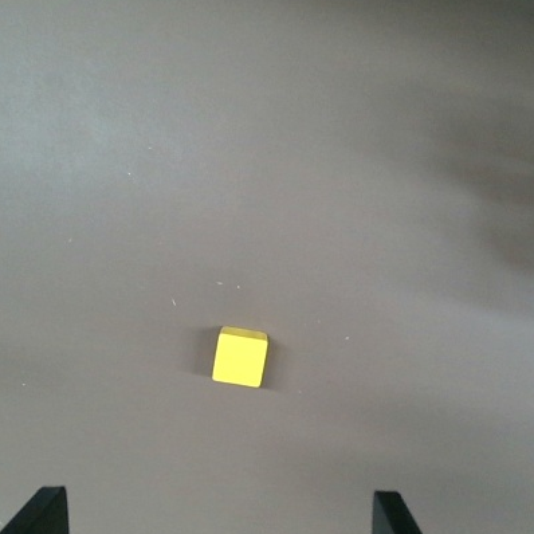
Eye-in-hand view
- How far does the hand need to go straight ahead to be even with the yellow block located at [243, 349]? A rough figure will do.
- 36 cm
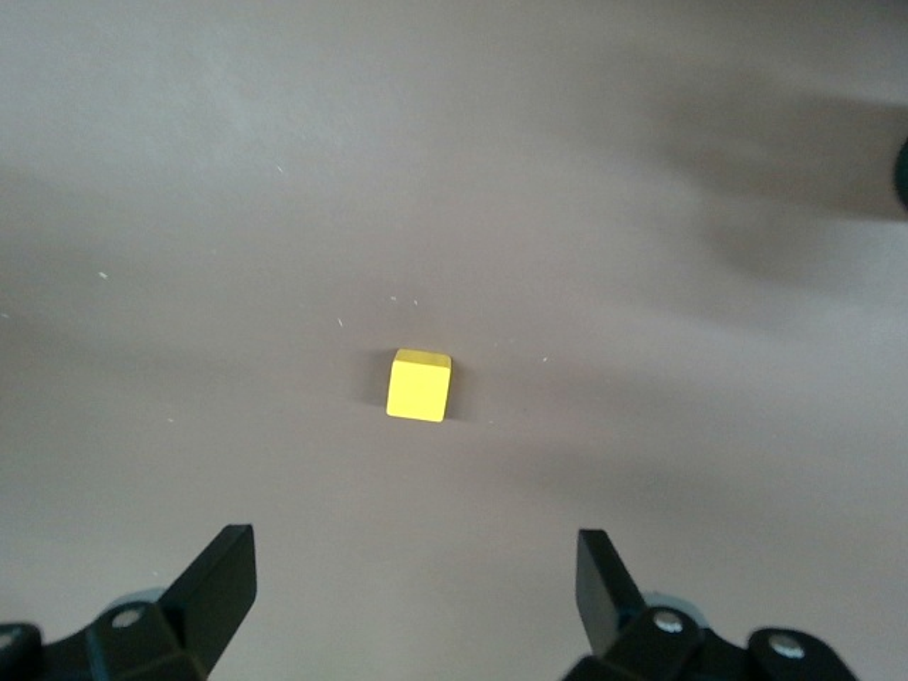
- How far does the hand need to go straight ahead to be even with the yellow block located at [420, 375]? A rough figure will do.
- 30 cm
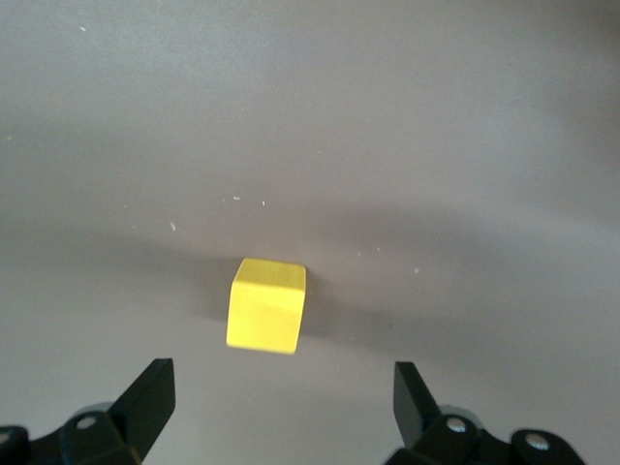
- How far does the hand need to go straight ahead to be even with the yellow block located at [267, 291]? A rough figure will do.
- 9 cm
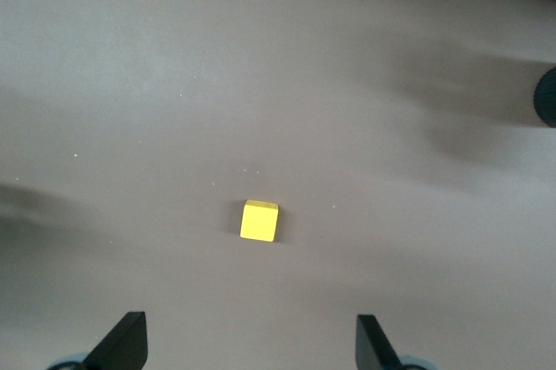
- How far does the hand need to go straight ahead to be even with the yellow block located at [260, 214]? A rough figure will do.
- 36 cm
